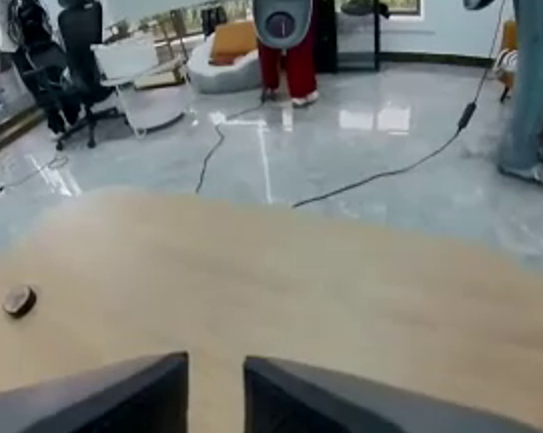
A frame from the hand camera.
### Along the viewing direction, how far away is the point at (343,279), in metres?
I'd say 0.379 metres.

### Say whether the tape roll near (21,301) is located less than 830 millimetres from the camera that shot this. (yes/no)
yes

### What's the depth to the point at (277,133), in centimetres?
Around 172.4 centimetres.

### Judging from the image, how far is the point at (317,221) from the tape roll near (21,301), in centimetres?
roughly 48.2 centimetres

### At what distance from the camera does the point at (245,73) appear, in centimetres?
Somewhere near 233.6 centimetres.

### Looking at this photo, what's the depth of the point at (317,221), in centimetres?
Somewhere near 46.1 centimetres.

